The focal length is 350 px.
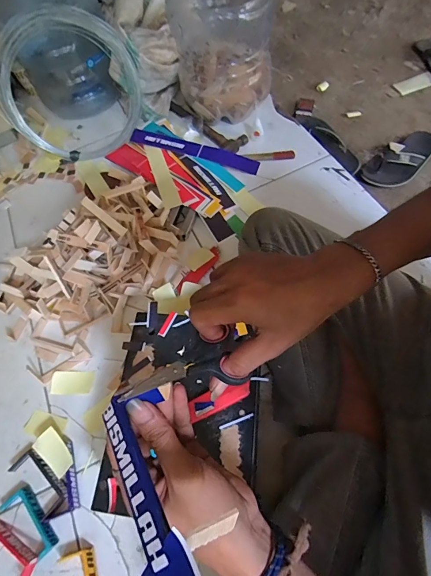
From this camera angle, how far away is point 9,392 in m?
0.685

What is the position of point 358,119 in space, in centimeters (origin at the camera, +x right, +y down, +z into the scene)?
(44.0, -52.0, 108.2)

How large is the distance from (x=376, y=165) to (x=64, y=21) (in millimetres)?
828

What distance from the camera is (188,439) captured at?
310mm

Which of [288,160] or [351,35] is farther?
[351,35]

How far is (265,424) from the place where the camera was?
2.055ft

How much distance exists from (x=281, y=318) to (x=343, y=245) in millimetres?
94

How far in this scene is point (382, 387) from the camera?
1.601 ft

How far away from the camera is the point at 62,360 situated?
2.279ft

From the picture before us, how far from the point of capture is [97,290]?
0.698 meters

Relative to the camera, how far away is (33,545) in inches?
22.23

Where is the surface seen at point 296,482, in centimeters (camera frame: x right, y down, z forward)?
(10.9, 26.3, 49.6)

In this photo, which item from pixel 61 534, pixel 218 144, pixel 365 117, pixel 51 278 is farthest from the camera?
pixel 365 117

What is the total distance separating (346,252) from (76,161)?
0.855 m

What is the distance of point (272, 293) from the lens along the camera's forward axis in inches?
11.19

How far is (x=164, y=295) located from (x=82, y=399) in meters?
0.244

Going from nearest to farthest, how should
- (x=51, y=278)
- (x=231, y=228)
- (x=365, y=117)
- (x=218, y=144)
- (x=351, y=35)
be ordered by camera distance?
(x=51, y=278)
(x=231, y=228)
(x=218, y=144)
(x=365, y=117)
(x=351, y=35)

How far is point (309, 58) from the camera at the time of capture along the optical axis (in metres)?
1.265

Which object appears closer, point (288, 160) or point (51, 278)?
point (51, 278)

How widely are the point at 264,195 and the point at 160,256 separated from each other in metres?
0.287

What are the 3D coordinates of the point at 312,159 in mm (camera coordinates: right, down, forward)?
(239, -315, 863)

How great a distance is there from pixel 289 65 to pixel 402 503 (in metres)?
1.339

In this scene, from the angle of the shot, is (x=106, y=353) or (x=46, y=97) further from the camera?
(x=46, y=97)
